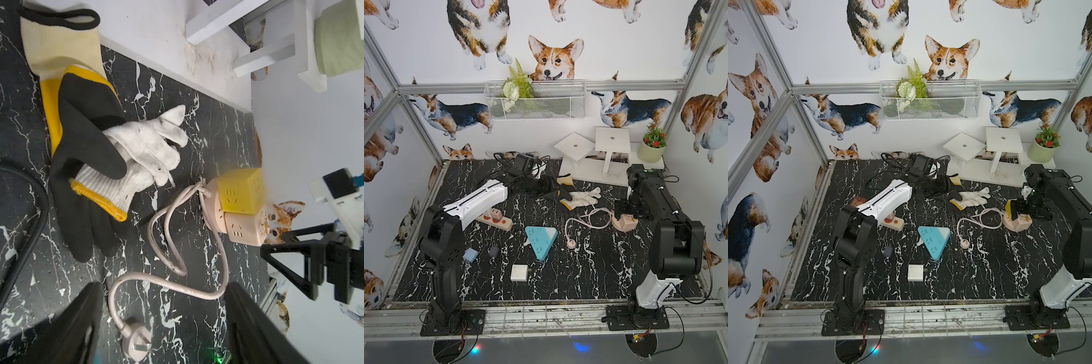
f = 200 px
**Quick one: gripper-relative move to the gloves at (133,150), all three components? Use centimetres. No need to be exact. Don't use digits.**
left by four centimetres, up by one centimetre, forward by seventeen centimetres

